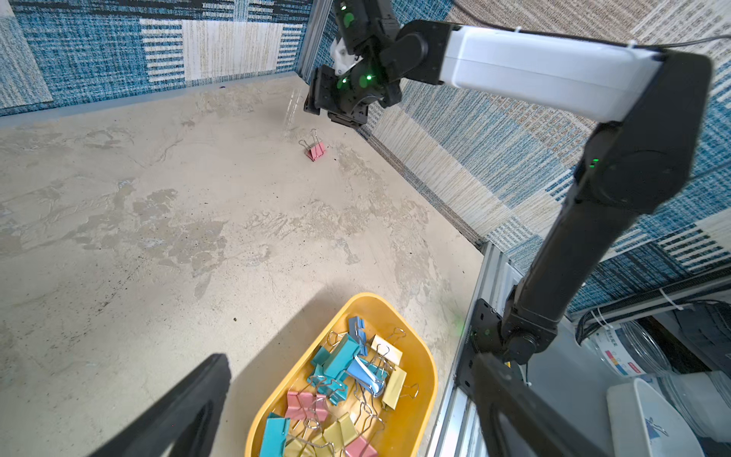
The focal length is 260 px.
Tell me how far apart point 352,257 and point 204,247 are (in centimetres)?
24.0

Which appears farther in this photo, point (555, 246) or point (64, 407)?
point (555, 246)

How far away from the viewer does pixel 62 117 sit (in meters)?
0.390

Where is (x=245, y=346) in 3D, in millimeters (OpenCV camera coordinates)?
(-139, 151, 329)

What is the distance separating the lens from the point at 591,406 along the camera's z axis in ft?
1.747

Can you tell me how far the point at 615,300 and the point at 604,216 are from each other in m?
0.517

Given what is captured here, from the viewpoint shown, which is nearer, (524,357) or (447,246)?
(524,357)

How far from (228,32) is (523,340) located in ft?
2.556

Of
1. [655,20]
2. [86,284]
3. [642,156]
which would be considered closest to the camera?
[642,156]

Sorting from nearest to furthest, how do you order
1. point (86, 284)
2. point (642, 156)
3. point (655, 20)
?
point (642, 156), point (86, 284), point (655, 20)

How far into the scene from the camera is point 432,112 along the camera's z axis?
0.637 meters

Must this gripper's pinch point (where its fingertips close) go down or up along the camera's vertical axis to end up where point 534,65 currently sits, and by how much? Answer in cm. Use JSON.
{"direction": "up", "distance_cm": 19.2}

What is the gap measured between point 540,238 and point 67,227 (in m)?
0.873

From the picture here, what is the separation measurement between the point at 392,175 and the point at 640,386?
68.0 centimetres

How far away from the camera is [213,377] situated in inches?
3.30

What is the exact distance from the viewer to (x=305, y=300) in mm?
395

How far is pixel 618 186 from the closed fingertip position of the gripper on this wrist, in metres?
0.298

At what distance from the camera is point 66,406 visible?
0.239 metres

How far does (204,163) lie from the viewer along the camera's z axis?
443mm

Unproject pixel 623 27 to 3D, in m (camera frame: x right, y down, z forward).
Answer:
(0.435, -0.291, 0.410)

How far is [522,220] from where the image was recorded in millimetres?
633

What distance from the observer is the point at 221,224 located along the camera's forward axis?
400 mm

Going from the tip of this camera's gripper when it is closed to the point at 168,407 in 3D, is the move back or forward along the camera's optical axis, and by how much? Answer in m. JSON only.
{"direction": "back", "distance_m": 0.028}

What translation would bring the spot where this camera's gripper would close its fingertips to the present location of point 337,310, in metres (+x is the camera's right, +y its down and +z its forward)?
(-0.026, 0.084, 0.317)

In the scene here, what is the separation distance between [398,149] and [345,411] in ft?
1.967

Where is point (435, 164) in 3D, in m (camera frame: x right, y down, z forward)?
(0.221, -0.144, 0.693)

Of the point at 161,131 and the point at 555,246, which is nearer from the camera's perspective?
the point at 555,246
